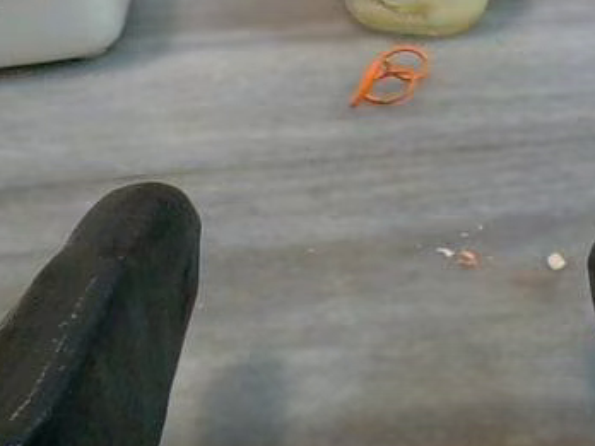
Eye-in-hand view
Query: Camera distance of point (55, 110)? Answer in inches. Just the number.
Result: 8.9
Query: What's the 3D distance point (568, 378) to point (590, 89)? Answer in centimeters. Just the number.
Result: 11.1
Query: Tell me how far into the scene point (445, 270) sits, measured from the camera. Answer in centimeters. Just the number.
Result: 15.3
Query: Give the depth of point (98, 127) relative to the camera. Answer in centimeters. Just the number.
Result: 21.5
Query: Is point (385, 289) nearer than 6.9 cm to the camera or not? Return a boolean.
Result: False
